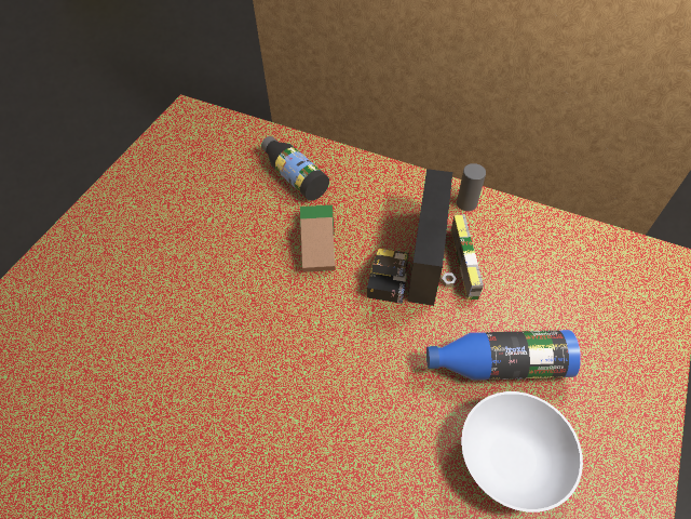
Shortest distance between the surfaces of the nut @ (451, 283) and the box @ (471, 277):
11 mm
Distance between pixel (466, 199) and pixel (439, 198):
114 mm
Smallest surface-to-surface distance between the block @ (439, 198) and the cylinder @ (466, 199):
31 mm
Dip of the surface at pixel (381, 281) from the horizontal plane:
0°
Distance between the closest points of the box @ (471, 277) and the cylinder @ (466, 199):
42 mm
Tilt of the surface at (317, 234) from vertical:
73°
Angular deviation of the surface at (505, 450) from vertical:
90°
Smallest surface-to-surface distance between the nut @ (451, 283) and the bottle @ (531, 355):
102 mm
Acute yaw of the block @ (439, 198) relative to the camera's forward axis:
12°
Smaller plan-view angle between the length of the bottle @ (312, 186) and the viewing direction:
39°
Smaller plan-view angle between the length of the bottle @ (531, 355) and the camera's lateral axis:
1°
